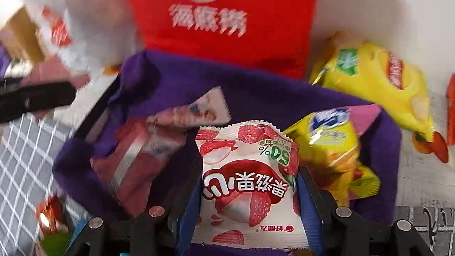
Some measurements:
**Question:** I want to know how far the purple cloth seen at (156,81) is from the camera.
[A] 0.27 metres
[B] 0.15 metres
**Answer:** A

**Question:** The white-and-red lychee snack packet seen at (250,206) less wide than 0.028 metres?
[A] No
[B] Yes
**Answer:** A

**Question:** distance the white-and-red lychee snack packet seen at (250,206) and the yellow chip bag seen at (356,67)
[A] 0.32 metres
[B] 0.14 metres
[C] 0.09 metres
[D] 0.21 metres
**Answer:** D

